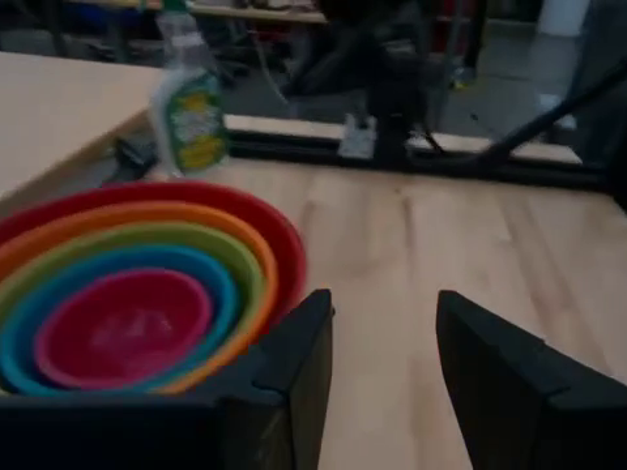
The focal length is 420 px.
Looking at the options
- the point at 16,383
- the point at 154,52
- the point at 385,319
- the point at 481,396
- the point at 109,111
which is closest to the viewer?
the point at 481,396

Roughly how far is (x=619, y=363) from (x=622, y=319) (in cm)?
6.4

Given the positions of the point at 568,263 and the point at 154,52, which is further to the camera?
the point at 154,52

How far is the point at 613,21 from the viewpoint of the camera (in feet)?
4.285

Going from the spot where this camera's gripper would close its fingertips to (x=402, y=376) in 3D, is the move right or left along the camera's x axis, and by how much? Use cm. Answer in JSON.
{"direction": "right", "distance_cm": 5.9}

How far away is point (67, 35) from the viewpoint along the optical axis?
3094 millimetres

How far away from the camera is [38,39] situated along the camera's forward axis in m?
3.170

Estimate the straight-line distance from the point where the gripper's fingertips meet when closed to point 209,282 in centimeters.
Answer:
28.7

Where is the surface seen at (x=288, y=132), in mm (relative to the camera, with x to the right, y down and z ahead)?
(-45, -191, 798)

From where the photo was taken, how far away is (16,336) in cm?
31.7

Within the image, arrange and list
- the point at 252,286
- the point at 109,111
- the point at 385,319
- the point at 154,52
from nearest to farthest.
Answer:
the point at 252,286 → the point at 385,319 → the point at 109,111 → the point at 154,52

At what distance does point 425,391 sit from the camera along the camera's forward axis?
0.358 meters

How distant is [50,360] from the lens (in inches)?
12.08

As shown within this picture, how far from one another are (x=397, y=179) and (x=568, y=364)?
610mm

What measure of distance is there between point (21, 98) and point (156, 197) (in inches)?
23.25

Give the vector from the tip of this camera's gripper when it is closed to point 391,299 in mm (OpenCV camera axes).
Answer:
(63, 49, 339)

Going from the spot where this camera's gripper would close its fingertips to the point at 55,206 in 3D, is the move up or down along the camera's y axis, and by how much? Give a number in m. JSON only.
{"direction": "up", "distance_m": 0.044}

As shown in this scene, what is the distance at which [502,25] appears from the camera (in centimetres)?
437.5

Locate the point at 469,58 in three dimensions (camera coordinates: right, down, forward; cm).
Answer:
(121.5, -137.6, 318.1)

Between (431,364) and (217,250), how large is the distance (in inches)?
8.66

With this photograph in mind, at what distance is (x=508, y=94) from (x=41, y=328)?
3.430 m

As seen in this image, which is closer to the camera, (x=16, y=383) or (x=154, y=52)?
(x=16, y=383)

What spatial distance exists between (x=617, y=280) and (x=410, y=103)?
0.356 m

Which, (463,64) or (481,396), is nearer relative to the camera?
(481,396)

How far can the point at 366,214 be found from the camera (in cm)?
57.4

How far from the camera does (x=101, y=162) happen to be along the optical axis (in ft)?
2.265

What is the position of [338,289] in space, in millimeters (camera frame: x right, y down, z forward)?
(29, 59, 462)
